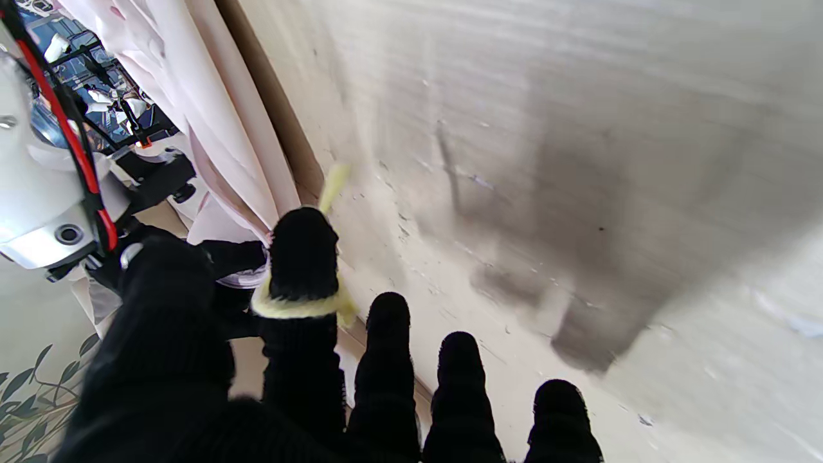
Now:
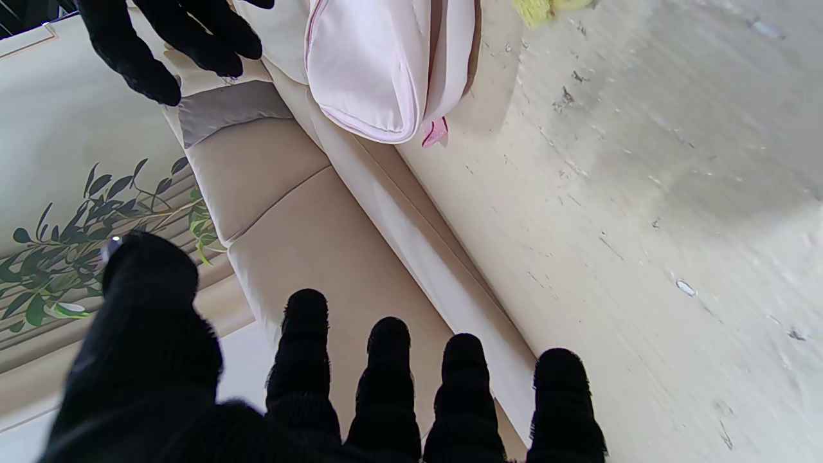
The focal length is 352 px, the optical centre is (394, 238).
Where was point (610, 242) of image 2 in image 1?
[489, 348]
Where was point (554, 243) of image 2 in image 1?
hidden
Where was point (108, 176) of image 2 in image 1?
[4, 374]
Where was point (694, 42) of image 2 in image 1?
[452, 192]
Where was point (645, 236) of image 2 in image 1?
[506, 342]
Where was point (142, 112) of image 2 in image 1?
[49, 295]
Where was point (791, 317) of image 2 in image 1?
[629, 405]
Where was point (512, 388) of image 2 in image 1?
out of view
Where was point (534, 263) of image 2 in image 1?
hidden
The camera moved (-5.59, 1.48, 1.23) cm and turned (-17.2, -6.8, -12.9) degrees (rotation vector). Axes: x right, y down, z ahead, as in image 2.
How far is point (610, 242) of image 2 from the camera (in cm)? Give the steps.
Same point in image 1: (489, 348)
Lens distortion: small
Corrected for the turn = (489, 348) rotated by (17.2, 6.8, 12.9) degrees = (514, 264)
Disparity in x = 514 - 610 = -96 px
Pixels from centre = 514 - 394 = 120 px
Depth = (focal length · move right - pixels from centre · move ahead) / disparity = (352 · (-5.59) - 120 · 1.23) / (-96) = (-1967.68 - 147.6) / (-96) = -2115.28 / (-96) = 22.0 cm
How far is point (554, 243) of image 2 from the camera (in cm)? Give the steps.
Same point in image 1: hidden, so can't triangulate
Depth by eye ≈ 28.1 cm
